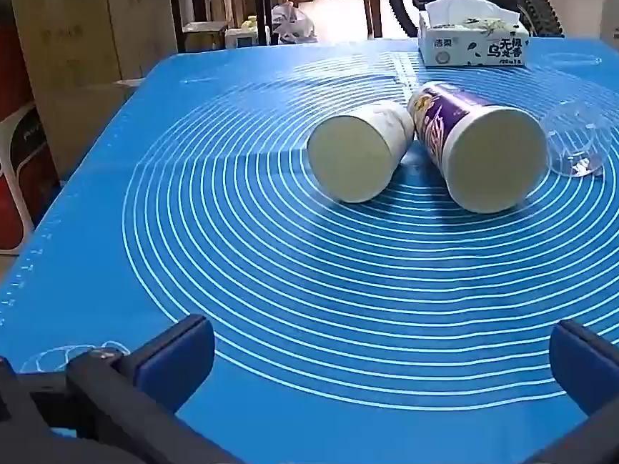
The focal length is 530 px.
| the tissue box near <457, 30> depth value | 64.3 centimetres |
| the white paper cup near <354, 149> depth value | 39.1 centimetres |
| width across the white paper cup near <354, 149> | 8.5 centimetres |
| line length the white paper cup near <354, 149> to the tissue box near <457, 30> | 32.6 centimetres |
